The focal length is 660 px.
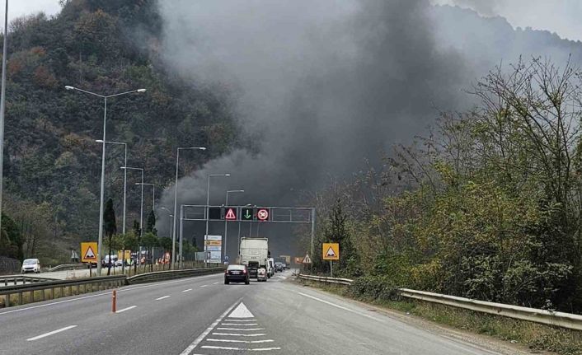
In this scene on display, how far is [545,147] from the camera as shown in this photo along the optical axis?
66.5 feet

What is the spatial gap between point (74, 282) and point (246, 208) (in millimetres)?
37590

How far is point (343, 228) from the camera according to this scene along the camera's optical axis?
1908 inches

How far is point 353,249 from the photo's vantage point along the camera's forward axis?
48.9m

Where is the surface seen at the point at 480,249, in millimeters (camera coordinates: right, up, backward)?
(6387, -2449, -22125)

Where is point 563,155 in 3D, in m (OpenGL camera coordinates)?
(8.37, 0.68, -20.14)

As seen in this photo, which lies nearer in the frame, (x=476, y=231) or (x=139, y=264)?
(x=476, y=231)

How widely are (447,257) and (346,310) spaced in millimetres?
4158

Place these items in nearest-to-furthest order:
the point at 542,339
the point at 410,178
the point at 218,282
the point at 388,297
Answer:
the point at 542,339 < the point at 388,297 < the point at 410,178 < the point at 218,282

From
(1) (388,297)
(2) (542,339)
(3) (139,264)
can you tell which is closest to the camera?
(2) (542,339)

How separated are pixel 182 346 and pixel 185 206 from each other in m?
62.2

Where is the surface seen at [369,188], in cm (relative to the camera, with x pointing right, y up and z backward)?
(568, -77, -4725)

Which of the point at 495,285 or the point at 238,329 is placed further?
the point at 495,285

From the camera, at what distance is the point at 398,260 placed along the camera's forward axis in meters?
29.4

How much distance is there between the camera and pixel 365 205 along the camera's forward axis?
1651 inches

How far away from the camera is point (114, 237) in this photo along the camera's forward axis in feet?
210

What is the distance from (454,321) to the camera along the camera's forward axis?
18.9 m

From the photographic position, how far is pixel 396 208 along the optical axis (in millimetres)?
34688

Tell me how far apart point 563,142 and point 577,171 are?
0.99 meters

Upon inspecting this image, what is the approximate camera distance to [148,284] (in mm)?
45312

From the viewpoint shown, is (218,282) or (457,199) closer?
(457,199)

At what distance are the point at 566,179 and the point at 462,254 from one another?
4527 mm

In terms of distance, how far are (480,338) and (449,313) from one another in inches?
173
